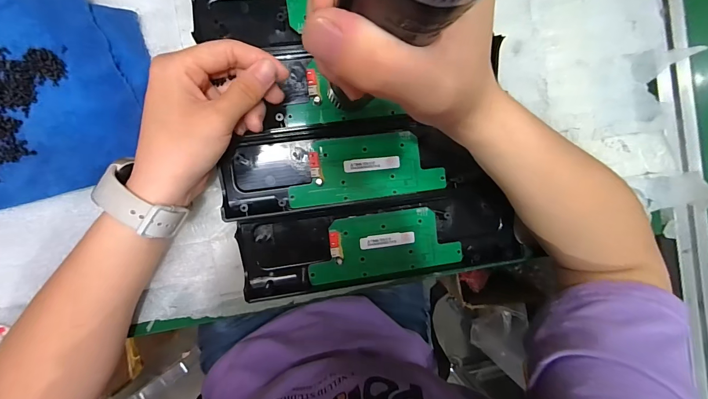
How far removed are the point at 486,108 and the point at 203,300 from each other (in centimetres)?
26.6

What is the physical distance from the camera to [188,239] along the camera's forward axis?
281mm

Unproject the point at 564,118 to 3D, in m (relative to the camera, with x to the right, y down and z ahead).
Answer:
(0.198, -0.076, 0.325)

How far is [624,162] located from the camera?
337 millimetres

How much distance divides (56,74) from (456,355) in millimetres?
1230

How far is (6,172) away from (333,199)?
10.24 inches

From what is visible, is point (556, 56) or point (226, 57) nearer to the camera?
point (226, 57)

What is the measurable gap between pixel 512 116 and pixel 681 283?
33.1 cm

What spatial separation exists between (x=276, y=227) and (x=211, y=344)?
0.287m

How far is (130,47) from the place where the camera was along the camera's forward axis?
0.270 metres

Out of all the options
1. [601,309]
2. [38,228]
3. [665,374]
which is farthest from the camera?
[38,228]

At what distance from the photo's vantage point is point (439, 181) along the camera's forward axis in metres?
0.303

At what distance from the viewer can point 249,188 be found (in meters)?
0.288

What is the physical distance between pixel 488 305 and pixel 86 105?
3.498ft

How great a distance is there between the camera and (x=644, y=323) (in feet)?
0.741

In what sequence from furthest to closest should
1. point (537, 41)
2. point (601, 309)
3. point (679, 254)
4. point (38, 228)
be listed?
point (679, 254) → point (537, 41) → point (38, 228) → point (601, 309)

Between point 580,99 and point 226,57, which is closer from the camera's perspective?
point 226,57

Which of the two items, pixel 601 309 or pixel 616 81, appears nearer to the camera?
pixel 601 309

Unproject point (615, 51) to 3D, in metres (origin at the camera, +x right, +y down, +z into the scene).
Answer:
(0.249, -0.140, 0.329)

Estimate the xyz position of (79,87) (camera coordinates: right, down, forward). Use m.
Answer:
(-0.219, -0.089, 0.264)

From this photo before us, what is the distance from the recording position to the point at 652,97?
13.49 inches

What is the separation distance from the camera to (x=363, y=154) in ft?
0.961

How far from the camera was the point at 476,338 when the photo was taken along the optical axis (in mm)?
1037
